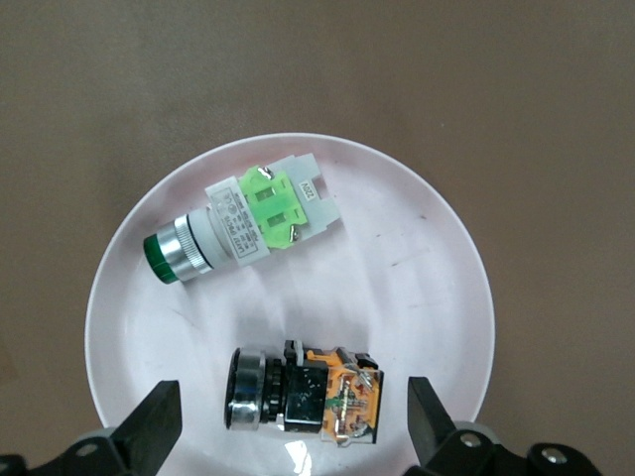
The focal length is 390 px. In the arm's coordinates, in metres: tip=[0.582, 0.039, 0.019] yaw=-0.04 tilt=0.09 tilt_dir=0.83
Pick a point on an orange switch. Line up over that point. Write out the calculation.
Orange switch: pixel (308, 389)
Where the gripper would land: (296, 387)
Gap right in the picture ≈ 0.005 m
Gap up in the picture ≈ -0.002 m
Picture right, in the arm's axes = (cos(yaw), sin(yaw)) = (cos(-0.04), sin(-0.04)) = (0.999, -0.040)
Picture up, in the arm's axes = (-sin(yaw), cos(yaw)) = (0.040, 0.999)
Move = gap right · picture right + gap up · picture up = 0.005 · (0.999, -0.040) + (-0.002) · (0.040, 0.999) = (0.005, -0.002) m
New position = tip + move = (0.582, 0.039) + (0.005, -0.002) = (0.587, 0.037) m
Length of the move = √(0.005² + (-0.002)²) = 0.005 m
Lined up already (within 0.02 m)? 0.005 < 0.02, so yes
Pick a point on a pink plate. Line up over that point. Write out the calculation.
Pink plate: pixel (426, 257)
Where the gripper would land: (296, 387)
Gap right in the picture ≈ 0.065 m
Gap up in the picture ≈ 0.053 m
Picture right, in the arm's axes = (cos(yaw), sin(yaw)) = (cos(-0.04), sin(-0.04)) = (0.999, -0.040)
Picture up, in the arm's axes = (-sin(yaw), cos(yaw)) = (0.040, 0.999)
Move = gap right · picture right + gap up · picture up = 0.065 · (0.999, -0.040) + 0.053 · (0.040, 0.999) = (0.067, 0.050) m
New position = tip + move = (0.582, 0.039) + (0.067, 0.050) = (0.649, 0.089) m
Length of the move = √(0.067² + 0.050²) = 0.084 m
Lined up already (within 0.02 m)? 0.084 ≥ 0.02, so no
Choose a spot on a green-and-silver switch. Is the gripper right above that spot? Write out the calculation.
Green-and-silver switch: pixel (249, 220)
Where the gripper would land: (296, 387)
Gap right in the picture ≈ -0.018 m
Gap up in the picture ≈ 0.071 m
Picture right, in the arm's axes = (cos(yaw), sin(yaw)) = (cos(-0.04), sin(-0.04)) = (0.999, -0.040)
Picture up, in the arm's axes = (-sin(yaw), cos(yaw)) = (0.040, 0.999)
Move = gap right · picture right + gap up · picture up = -0.018 · (0.999, -0.040) + 0.071 · (0.040, 0.999) = (-0.015, 0.072) m
New position = tip + move = (0.582, 0.039) + (-0.015, 0.072) = (0.567, 0.111) m
Length of the move = √((-0.015)² + 0.072²) = 0.074 m
Lined up (within 0.02 m)? 0.074 ≥ 0.02, so no
